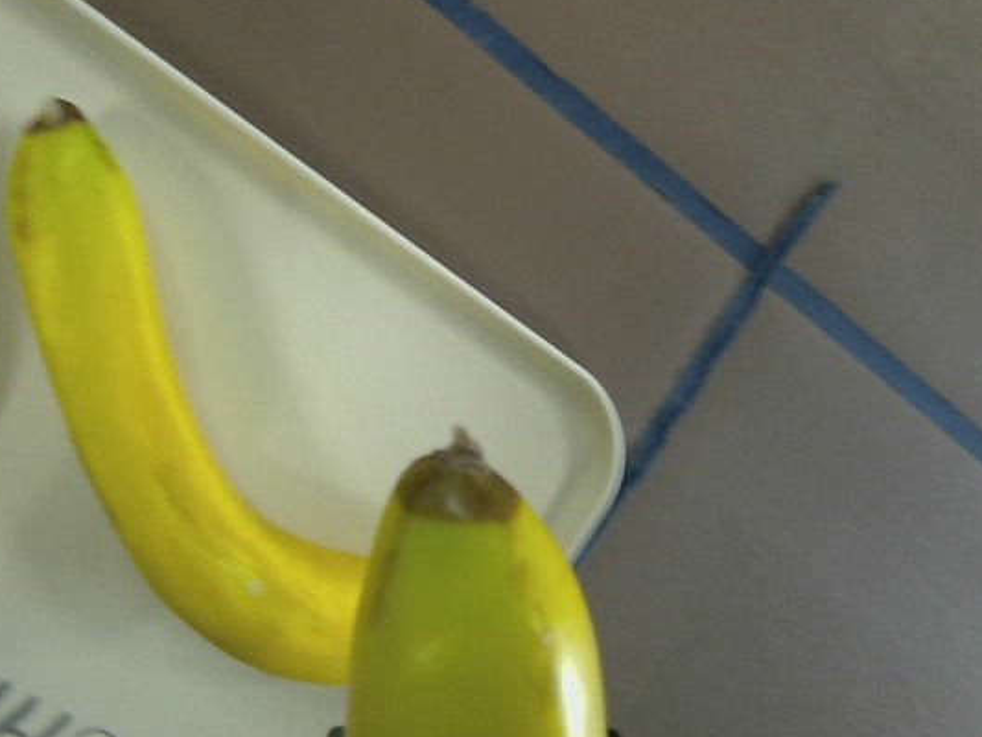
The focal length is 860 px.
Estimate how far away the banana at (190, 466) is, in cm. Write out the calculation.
True size ~ 16.7 cm
Endpoints: (9, 175), (325, 682)
Apparent size = sqrt((325 - 9)**2 + (682 - 175)**2) = 597 px
Depth = focal length * true size / apparent size = 860 * 16.7 / 597 = 24.1 cm
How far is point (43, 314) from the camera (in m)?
0.23
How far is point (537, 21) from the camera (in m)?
0.28
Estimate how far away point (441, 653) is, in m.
0.11
